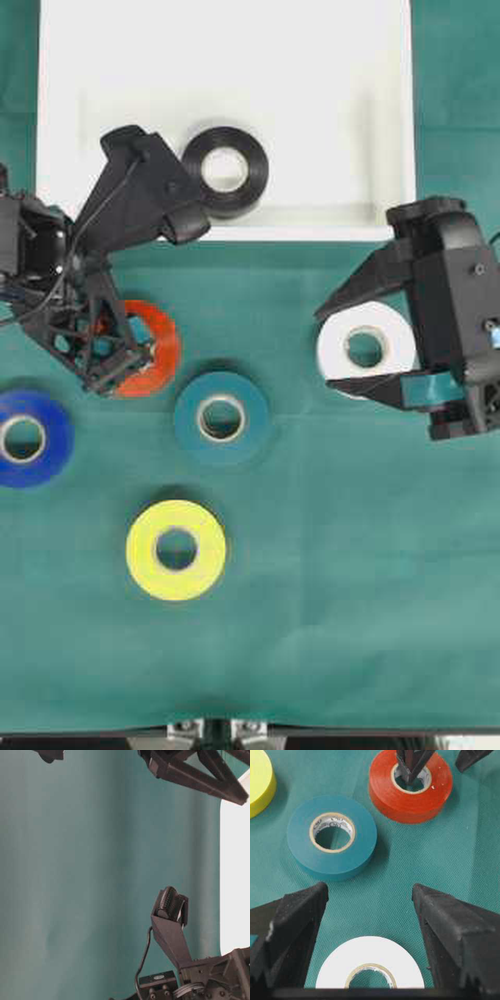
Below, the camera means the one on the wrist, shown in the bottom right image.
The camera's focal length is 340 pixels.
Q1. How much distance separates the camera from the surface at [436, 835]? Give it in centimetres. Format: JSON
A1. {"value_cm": 29.9}

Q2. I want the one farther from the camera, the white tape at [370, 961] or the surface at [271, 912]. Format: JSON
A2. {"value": "white tape at [370, 961]"}

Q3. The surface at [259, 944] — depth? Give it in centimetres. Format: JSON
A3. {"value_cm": 8.3}

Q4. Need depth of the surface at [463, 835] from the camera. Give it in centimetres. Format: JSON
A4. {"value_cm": 30.1}

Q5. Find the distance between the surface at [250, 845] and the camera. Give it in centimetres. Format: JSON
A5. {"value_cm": 28.2}

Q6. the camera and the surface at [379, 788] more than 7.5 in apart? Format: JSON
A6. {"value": true}

